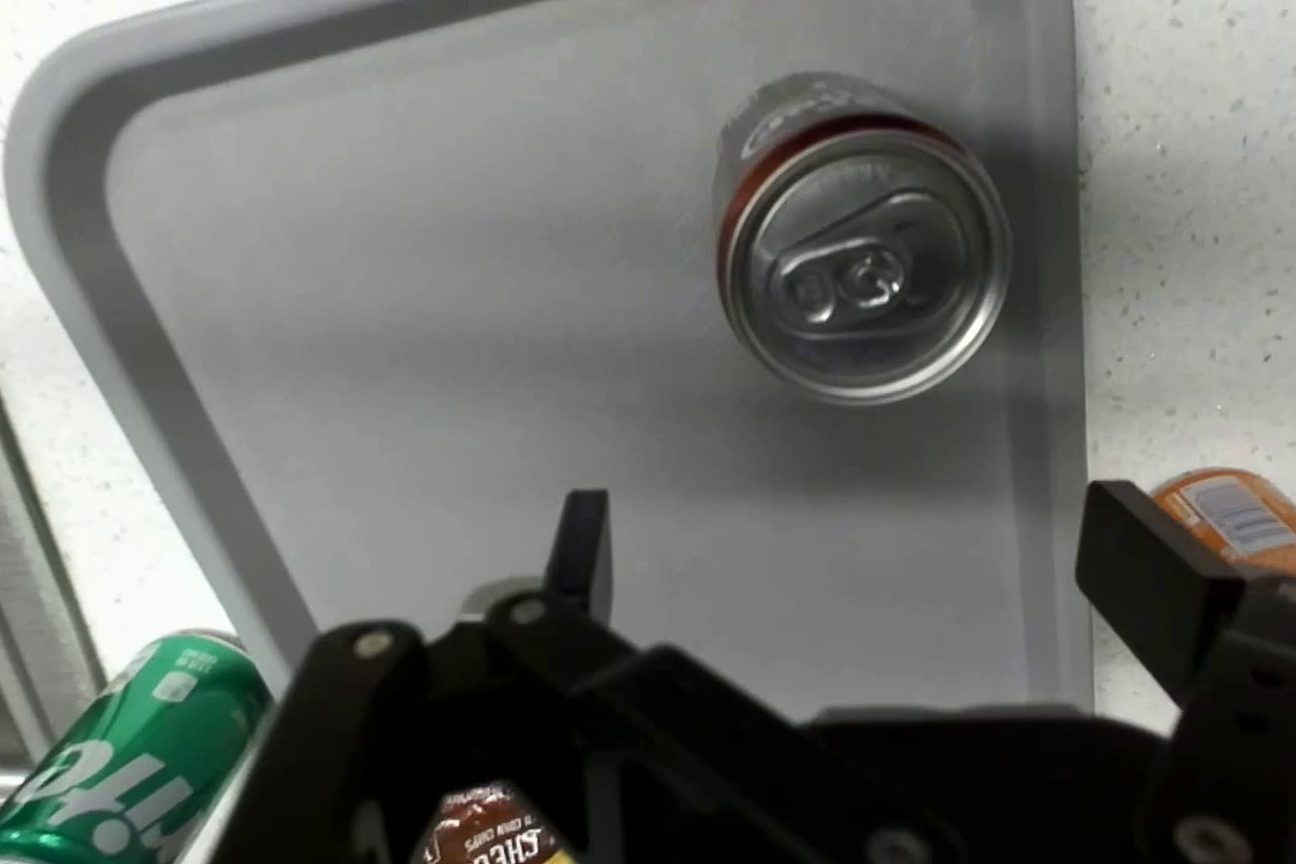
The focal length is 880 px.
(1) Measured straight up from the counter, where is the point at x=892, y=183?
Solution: 10.6 centimeters
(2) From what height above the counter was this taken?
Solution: 26.9 centimeters
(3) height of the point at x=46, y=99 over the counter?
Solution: 1.8 centimeters
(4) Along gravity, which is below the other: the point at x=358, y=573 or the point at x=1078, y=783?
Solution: the point at x=358, y=573
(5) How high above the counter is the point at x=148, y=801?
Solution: 7.4 centimeters
